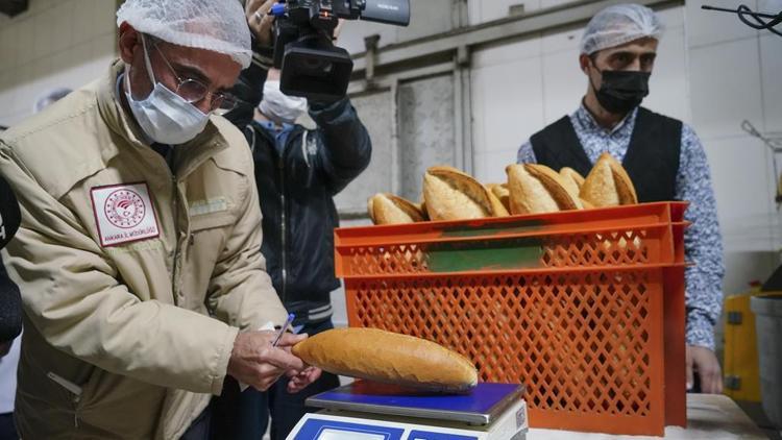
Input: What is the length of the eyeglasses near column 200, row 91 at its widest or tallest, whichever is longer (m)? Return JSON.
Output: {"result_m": 0.177}
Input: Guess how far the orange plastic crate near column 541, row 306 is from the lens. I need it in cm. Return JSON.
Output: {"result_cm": 94.2}
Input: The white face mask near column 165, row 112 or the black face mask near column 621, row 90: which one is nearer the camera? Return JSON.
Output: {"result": "white face mask"}
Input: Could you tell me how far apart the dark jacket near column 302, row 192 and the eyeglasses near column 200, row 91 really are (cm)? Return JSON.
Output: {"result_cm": 55.6}
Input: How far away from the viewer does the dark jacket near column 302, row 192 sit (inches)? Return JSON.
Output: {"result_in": 66.3}
